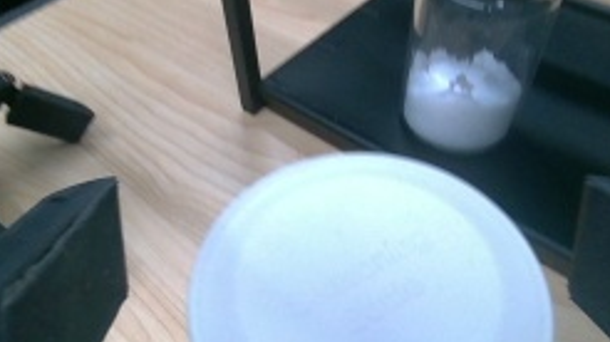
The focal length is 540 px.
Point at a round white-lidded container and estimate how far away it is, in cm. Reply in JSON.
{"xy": [370, 296], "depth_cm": 8.1}
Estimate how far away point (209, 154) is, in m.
0.29
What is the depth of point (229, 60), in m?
0.35
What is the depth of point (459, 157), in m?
0.27
